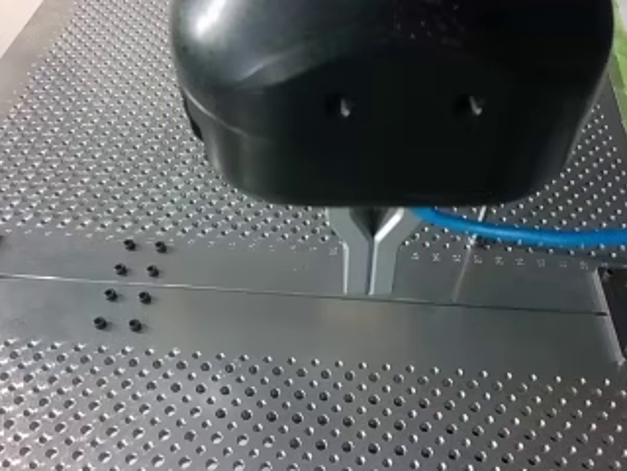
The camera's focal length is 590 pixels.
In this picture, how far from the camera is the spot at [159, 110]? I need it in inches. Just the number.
28.5

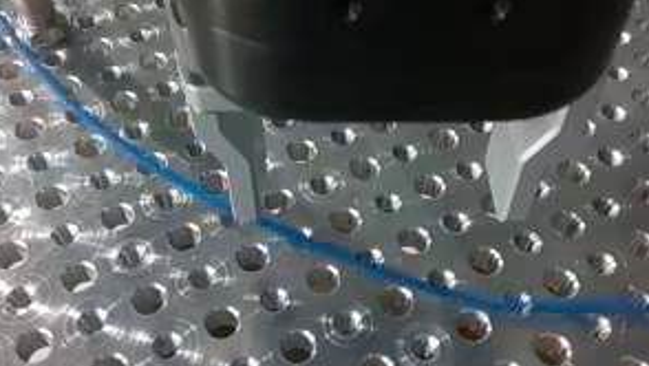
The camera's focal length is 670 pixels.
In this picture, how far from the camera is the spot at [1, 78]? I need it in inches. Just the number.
8.6

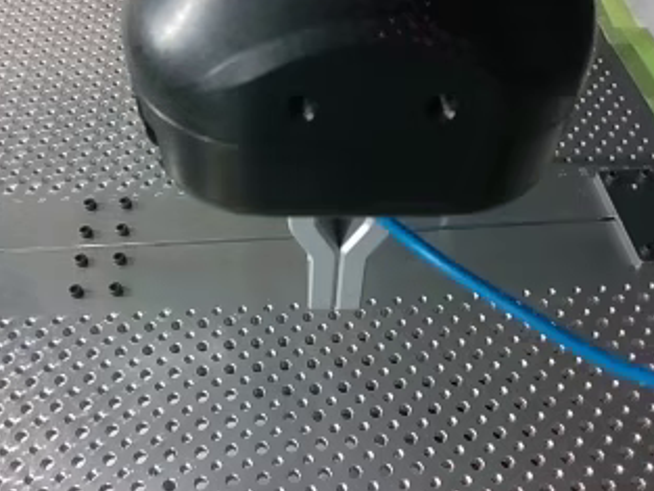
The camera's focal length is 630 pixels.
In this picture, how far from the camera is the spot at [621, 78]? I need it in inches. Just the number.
26.5

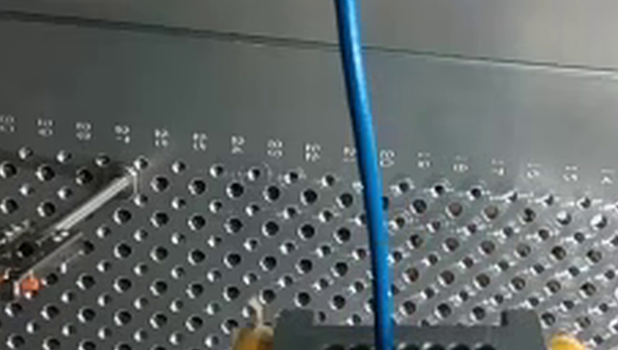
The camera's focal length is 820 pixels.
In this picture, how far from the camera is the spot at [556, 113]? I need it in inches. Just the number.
16.8

